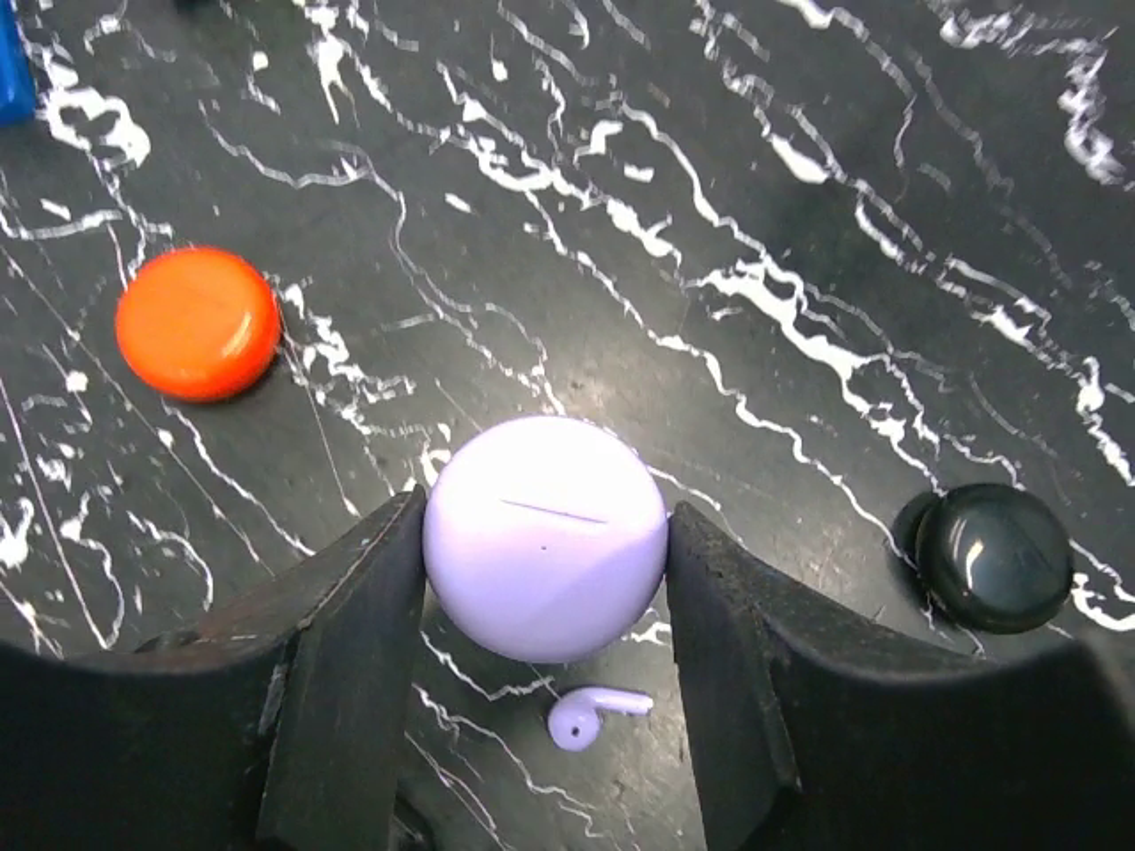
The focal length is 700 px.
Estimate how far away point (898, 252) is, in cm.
26.4
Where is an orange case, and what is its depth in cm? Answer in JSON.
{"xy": [197, 321], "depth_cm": 21.5}
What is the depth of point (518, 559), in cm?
12.9
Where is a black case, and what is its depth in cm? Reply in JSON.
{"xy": [990, 555], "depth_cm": 21.9}
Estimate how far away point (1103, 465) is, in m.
0.251
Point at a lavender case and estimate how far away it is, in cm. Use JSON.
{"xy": [545, 515], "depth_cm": 12.9}
